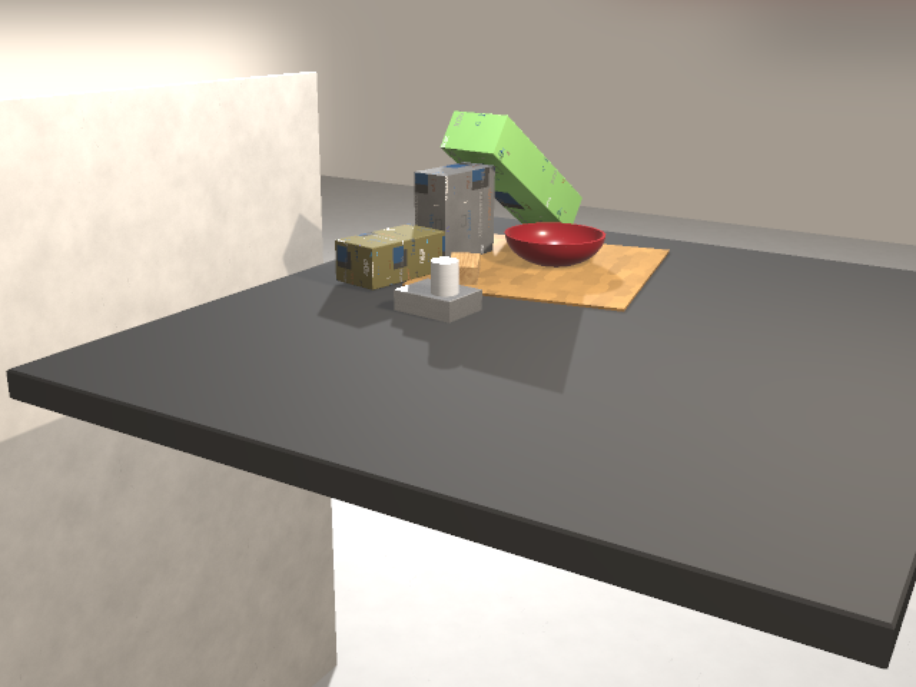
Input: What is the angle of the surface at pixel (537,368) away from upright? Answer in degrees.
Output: 90 deg.
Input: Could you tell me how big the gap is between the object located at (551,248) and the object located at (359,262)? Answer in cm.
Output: 7.6 centimeters.
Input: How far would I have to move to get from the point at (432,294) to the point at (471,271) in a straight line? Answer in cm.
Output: 11.0 centimeters.
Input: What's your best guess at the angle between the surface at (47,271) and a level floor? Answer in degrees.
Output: 90 deg.
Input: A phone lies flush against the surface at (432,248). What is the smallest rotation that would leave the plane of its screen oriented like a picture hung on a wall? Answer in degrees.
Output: 0 deg.
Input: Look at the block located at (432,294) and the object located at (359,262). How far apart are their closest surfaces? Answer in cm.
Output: 5.4 centimeters.
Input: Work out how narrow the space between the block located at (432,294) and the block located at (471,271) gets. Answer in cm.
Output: 4.8 centimeters.
